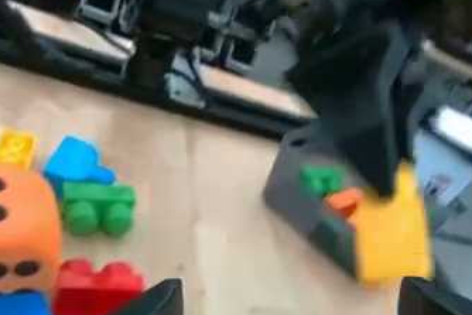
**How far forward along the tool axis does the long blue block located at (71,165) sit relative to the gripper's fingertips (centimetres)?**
30.7 cm

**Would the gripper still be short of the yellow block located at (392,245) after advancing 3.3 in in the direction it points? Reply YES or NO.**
YES

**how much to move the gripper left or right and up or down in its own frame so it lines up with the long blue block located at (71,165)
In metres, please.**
left 0.169 m; down 0.047 m

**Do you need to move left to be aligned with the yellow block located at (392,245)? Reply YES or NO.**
NO

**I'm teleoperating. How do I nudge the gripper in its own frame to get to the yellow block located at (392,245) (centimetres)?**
right 6.6 cm; down 4.2 cm; forward 12.3 cm

